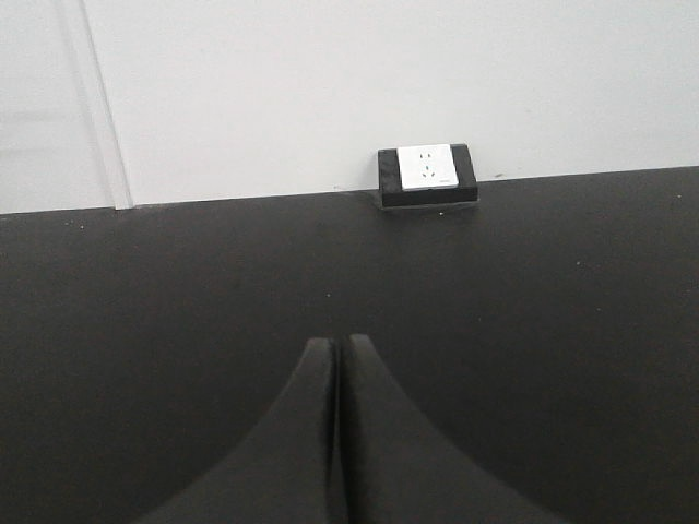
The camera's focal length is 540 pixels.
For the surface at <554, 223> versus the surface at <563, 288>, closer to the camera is the surface at <563, 288>.
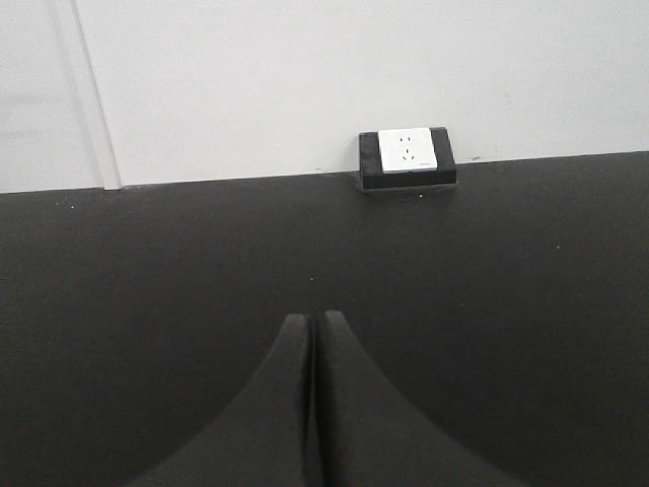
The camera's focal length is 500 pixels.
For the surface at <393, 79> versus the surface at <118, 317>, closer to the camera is the surface at <118, 317>.
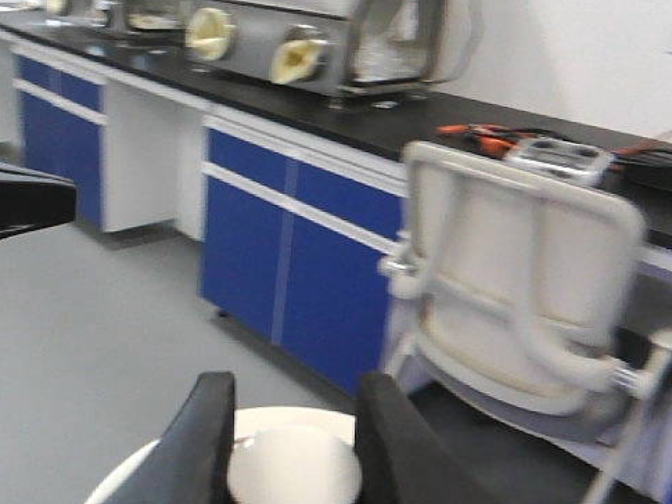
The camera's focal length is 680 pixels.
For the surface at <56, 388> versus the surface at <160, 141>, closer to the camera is the surface at <56, 388>.
